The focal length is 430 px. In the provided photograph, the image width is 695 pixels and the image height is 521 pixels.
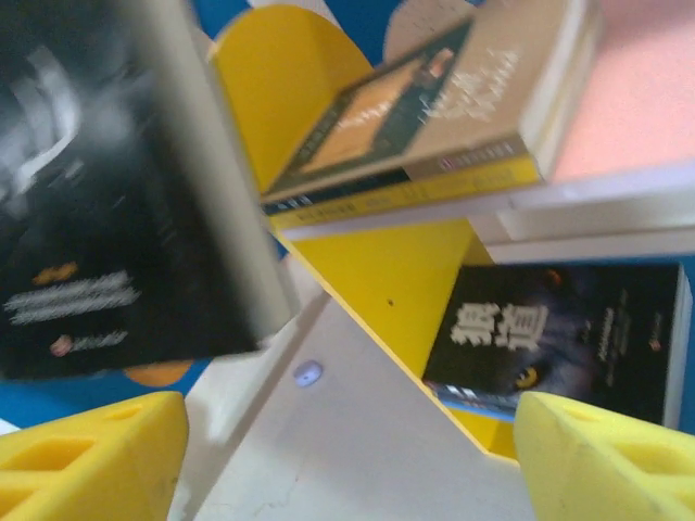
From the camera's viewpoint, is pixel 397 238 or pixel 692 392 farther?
pixel 397 238

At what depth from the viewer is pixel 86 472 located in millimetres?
61

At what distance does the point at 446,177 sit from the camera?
8.16 inches

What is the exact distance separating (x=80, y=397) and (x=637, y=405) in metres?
0.80

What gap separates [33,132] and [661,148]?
8.54 inches

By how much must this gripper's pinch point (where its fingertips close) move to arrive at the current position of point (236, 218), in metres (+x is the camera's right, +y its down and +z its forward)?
(-0.036, -0.047, 0.042)

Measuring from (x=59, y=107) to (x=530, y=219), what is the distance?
0.71m

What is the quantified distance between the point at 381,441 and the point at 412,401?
0.250ft

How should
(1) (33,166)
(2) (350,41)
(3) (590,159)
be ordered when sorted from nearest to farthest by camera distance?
(1) (33,166), (3) (590,159), (2) (350,41)

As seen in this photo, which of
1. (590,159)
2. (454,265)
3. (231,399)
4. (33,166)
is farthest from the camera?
(231,399)

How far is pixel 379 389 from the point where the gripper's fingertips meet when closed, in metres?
0.66

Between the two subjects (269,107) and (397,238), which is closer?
(269,107)

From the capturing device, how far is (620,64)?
0.21 metres

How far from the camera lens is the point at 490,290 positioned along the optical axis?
458 mm

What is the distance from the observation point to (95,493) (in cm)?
6.3

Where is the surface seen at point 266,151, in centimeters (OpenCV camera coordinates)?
(-6.1, -8.5, 33.3)

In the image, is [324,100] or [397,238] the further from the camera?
[397,238]

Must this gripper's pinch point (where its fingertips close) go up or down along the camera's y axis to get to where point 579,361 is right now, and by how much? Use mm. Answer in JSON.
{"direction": "down", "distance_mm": 51}

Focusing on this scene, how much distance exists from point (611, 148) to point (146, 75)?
0.17 metres

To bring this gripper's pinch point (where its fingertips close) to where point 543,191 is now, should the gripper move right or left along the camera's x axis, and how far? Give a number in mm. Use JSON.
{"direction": "right", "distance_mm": 85}

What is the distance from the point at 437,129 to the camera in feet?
0.71

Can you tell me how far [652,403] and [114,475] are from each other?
0.35 m

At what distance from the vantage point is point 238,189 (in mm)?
138

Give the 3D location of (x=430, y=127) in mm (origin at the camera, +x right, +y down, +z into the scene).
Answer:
(45, -70, 223)

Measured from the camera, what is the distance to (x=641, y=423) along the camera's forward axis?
0.244ft

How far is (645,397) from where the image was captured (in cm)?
30.6

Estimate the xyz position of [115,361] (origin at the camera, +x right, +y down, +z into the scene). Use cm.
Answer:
(-8.7, 3.8, 16.1)
